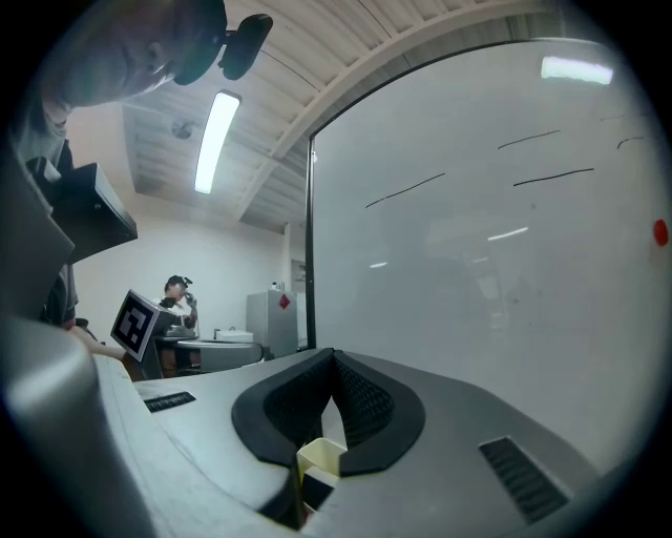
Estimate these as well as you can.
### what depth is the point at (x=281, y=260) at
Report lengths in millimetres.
about 3292 mm

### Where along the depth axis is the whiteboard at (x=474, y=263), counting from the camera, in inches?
about 5.7 in

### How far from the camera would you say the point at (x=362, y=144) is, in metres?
about 0.291 m

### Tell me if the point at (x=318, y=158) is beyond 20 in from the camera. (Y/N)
N

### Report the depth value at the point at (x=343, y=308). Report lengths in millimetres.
about 252 mm

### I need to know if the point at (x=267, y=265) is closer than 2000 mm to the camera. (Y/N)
N

